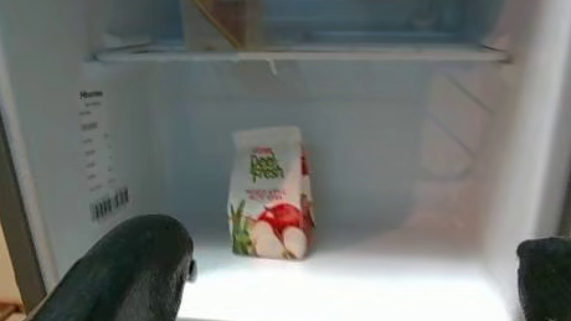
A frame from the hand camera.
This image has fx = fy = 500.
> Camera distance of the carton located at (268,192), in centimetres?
approximately 45.4 centimetres
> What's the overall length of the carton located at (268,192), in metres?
approximately 0.120 metres
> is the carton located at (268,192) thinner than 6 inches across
yes
